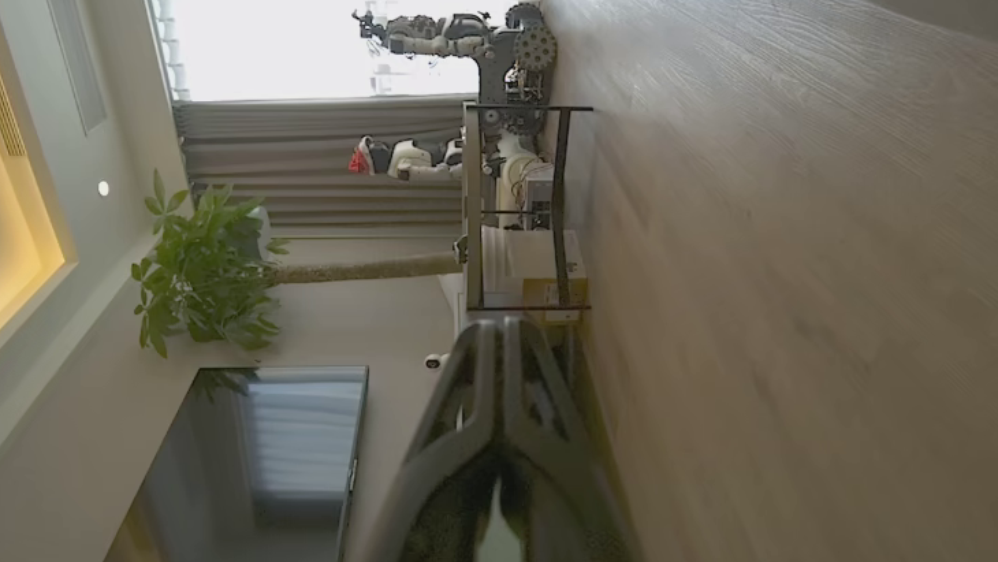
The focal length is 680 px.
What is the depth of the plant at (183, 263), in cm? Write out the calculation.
Physical span ~ 72.3 cm
Opposite edges: (130, 269), (260, 256)
Span in pixels = sqrt((260 - 130)**2 + (269 - 256)**2) = 131 px
Distance from the camera = focal length * physical span / span in pixels = 680 * 72.3 / 131 = 375.3 cm
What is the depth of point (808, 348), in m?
1.00
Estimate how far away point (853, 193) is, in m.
0.87
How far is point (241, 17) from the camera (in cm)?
406.6
